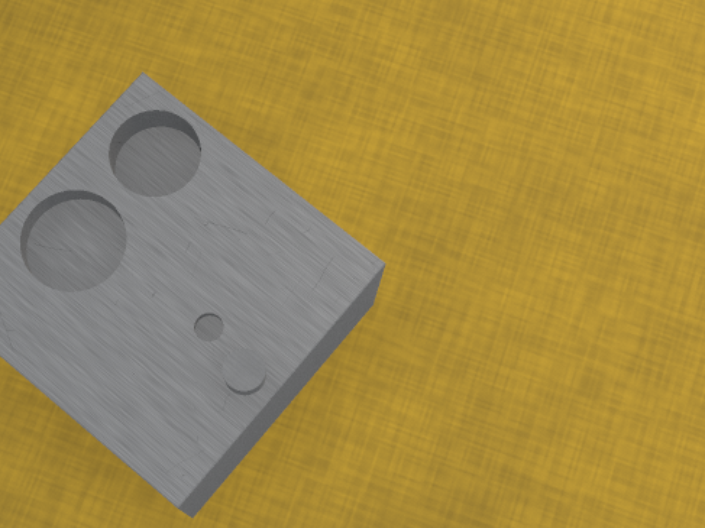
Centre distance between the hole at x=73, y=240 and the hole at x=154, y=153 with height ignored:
0.05 m
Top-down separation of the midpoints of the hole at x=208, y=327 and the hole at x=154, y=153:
0.08 m
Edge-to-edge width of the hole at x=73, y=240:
0.04 m
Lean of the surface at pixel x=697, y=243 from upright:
90°
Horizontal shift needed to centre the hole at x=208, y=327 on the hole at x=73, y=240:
0.07 m
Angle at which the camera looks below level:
73°
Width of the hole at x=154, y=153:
0.04 m
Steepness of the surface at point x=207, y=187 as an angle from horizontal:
0°
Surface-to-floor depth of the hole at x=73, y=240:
0.01 m
